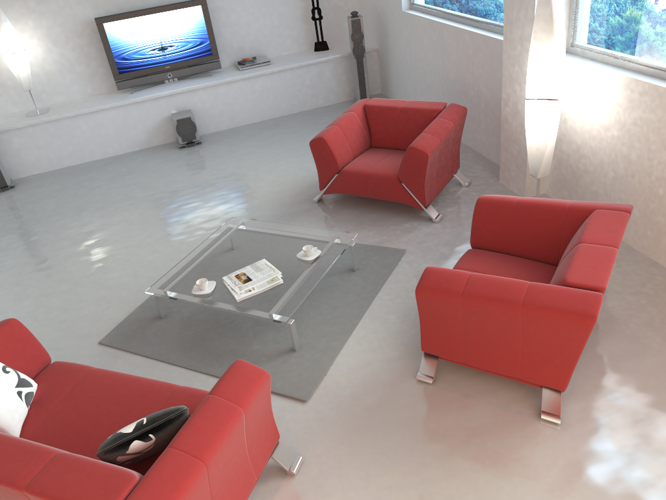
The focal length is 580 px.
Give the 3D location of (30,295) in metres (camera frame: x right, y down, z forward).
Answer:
(-2.49, 0.38, 4.76)

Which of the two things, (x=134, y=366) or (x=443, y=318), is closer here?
(x=443, y=318)

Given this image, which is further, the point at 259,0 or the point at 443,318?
the point at 259,0

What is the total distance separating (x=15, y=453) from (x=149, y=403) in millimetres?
713

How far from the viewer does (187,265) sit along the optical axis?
4.27m

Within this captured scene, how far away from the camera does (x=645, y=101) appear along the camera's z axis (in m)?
3.77

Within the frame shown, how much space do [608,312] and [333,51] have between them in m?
5.50

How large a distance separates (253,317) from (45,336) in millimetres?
1693

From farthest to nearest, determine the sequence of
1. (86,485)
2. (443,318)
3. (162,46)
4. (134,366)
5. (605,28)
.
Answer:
(162,46)
(605,28)
(134,366)
(443,318)
(86,485)

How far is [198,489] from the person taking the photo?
2.26m

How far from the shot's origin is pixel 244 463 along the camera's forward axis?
268cm

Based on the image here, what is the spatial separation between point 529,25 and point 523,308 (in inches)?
101

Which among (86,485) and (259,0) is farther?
(259,0)

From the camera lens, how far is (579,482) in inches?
107

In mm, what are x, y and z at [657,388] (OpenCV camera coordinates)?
(1760, 752, 3124)

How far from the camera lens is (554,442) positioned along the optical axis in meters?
2.92

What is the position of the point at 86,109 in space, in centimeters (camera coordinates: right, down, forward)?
(-298, -170, 698)

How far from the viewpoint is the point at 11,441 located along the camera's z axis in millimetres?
2408

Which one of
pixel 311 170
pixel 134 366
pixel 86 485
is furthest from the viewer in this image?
pixel 311 170

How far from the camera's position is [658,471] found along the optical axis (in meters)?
2.71

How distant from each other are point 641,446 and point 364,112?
12.3 feet

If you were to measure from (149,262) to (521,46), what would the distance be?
3523mm

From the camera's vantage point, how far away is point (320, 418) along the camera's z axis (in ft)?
10.7
